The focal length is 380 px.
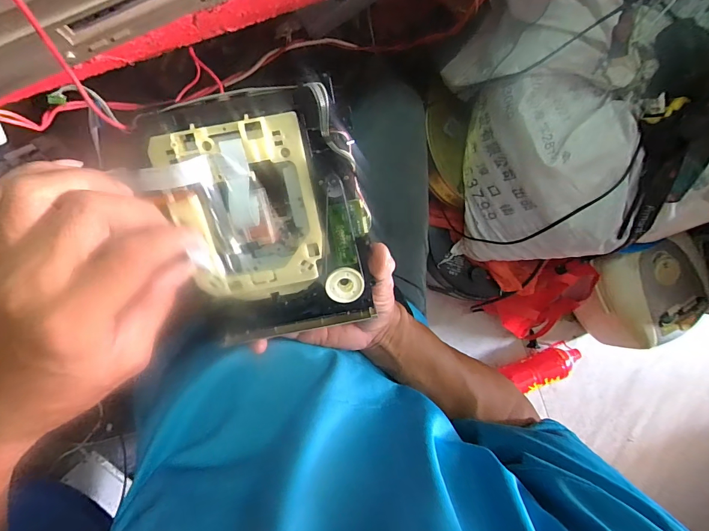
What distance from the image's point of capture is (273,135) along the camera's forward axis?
231mm

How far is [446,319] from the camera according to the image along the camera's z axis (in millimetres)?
1066

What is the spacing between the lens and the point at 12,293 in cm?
17.7

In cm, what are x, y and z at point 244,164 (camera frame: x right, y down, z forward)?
(-6.7, -6.1, 23.0)

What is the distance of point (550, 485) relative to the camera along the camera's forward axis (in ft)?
0.875

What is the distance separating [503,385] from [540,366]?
2.110ft

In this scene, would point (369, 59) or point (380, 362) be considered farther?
point (369, 59)

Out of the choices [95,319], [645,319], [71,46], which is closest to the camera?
[95,319]

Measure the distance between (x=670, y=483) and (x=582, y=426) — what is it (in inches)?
11.58

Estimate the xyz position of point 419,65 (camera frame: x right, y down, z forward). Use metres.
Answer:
(0.113, -0.349, 0.655)

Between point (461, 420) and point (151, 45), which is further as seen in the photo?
point (461, 420)

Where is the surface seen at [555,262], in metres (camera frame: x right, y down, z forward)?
(0.389, -0.006, 0.728)

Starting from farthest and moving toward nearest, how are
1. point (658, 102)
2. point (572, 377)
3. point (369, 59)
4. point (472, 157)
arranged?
point (572, 377) → point (369, 59) → point (472, 157) → point (658, 102)

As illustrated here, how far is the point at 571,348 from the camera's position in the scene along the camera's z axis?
101.8cm

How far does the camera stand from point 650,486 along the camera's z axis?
109.0 centimetres

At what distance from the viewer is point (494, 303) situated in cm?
92.9

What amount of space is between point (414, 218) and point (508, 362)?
68.9 cm

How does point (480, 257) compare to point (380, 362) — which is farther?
point (480, 257)

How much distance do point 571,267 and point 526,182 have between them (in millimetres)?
286

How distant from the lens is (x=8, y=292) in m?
0.177

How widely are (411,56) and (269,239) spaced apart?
55.6 cm

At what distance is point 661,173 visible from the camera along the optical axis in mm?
515

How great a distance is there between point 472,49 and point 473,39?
14mm
